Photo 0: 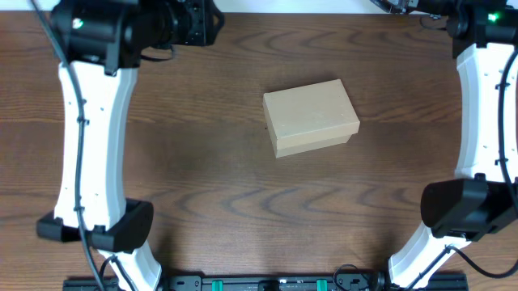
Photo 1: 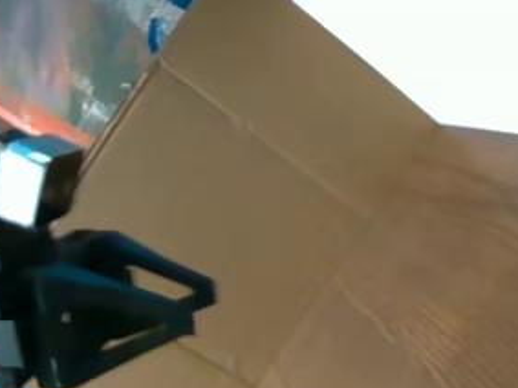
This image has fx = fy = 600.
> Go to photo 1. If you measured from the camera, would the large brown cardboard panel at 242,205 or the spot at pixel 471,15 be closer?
the spot at pixel 471,15
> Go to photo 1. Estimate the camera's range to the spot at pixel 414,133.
109.9 cm
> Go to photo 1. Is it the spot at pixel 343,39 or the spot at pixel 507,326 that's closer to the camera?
the spot at pixel 507,326
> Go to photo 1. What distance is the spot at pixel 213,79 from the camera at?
101.2 cm
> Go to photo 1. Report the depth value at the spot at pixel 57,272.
30.6 cm
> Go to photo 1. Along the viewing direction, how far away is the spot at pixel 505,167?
84.3 cm
